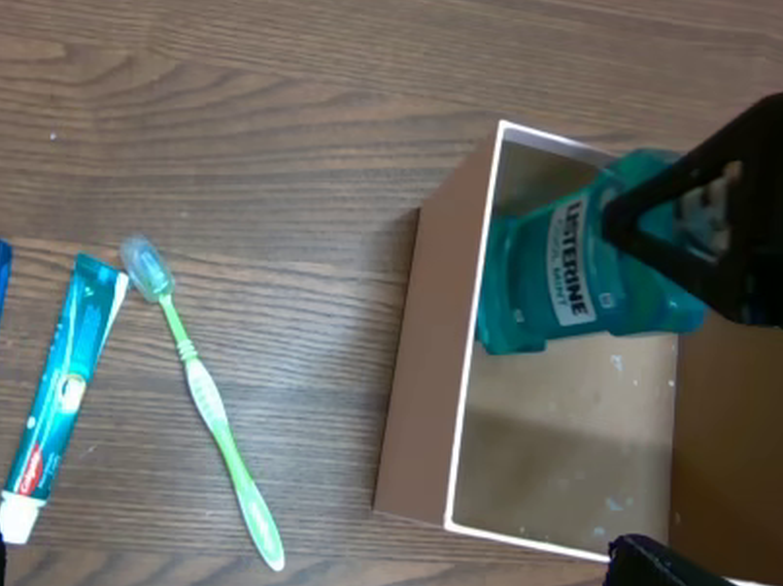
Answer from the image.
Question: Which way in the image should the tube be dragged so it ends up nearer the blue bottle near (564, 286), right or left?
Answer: right

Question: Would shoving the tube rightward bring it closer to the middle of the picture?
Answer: yes

